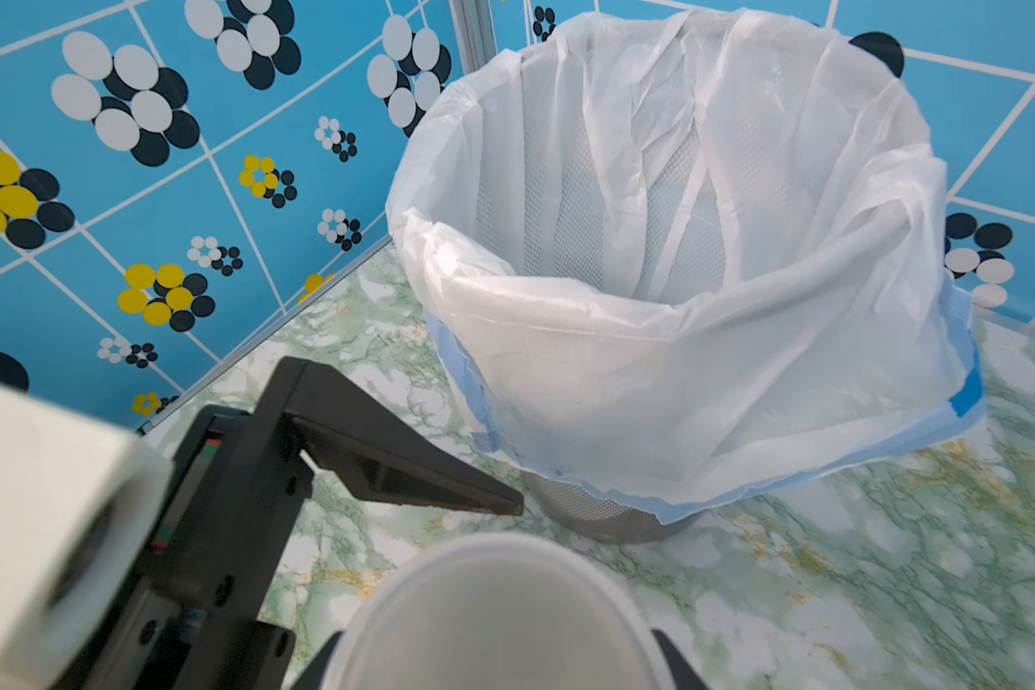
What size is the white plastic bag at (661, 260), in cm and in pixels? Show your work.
True size ≈ 19.9 cm
Endpoints: (464, 350), (928, 140)
Size in the image = √((928 - 464)² + (350 - 140)²) = 509 px
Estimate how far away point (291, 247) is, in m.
0.647
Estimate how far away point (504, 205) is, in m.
0.326
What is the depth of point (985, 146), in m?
0.399
